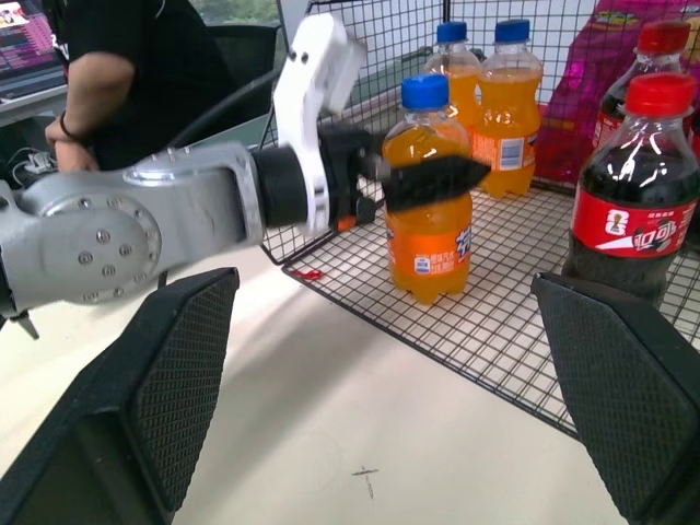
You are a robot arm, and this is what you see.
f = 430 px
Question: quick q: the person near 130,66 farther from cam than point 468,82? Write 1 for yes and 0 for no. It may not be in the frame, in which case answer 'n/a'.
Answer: 1

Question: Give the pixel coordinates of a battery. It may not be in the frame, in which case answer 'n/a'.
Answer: n/a

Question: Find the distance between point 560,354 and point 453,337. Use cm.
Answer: ~22.2 cm

